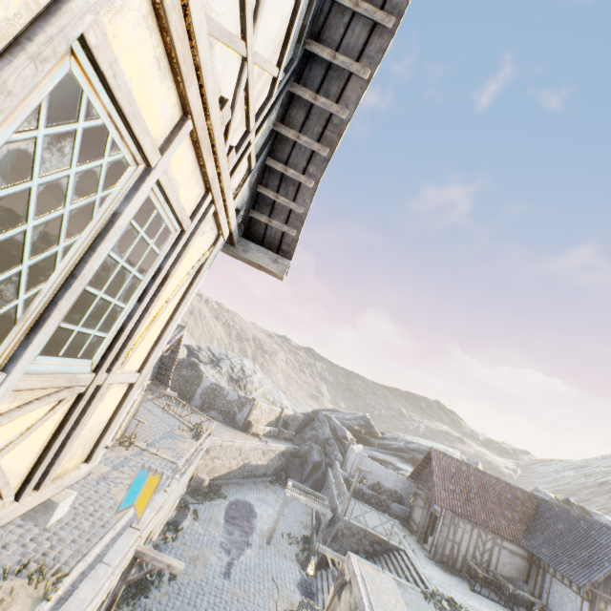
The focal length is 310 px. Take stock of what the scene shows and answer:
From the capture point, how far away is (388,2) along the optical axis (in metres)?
3.12

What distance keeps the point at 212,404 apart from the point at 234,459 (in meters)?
7.03

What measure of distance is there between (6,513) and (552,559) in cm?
2422

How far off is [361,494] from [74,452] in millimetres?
27074

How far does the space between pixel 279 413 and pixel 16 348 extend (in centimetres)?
3607

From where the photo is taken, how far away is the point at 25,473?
6.96 feet

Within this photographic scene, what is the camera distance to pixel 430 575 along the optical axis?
16.0 m

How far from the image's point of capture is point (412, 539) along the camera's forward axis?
809 inches

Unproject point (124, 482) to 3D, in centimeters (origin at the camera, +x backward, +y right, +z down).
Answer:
(-1136, -673, 658)

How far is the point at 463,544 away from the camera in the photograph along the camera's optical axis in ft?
60.8

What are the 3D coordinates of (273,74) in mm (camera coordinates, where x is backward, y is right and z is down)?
(-2887, -302, -2179)

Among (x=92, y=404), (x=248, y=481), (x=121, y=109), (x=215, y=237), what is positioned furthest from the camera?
(x=248, y=481)

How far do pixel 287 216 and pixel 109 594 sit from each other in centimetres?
1060

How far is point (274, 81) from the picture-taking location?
3.01m

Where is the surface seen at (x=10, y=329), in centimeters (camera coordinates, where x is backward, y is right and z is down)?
(-147, -142, 12)

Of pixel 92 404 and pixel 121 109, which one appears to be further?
pixel 92 404

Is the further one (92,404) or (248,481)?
(248,481)

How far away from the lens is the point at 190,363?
111 feet

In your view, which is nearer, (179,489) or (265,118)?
(265,118)

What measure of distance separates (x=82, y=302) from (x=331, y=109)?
3.22 meters

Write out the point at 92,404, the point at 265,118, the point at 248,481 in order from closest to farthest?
the point at 92,404, the point at 265,118, the point at 248,481

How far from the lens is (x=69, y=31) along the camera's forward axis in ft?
3.51

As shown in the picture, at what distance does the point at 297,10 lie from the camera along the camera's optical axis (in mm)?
2725
